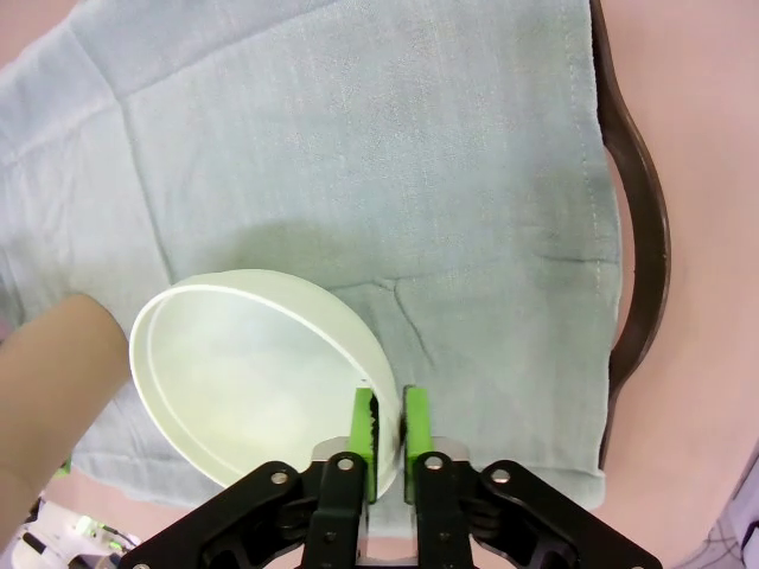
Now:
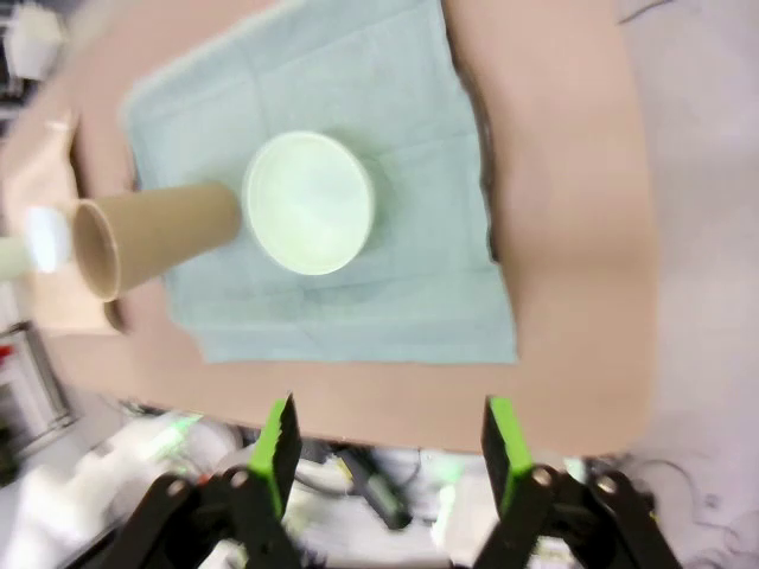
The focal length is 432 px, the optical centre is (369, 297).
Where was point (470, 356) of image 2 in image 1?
hidden
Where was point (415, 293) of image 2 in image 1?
hidden
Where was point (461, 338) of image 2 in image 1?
hidden
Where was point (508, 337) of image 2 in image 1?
hidden
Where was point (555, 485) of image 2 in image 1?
on the gripper
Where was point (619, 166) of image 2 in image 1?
out of view
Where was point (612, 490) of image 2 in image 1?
on the gripper
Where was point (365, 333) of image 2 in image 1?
hidden
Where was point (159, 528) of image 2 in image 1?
on the gripper
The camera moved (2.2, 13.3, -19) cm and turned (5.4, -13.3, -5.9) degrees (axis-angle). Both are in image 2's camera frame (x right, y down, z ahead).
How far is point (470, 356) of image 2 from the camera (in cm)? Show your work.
In image 1: hidden, so can't triangulate
Depth ≈ 38.7 cm
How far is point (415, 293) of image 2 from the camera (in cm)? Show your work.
In image 1: hidden, so can't triangulate
Depth ≈ 37.3 cm
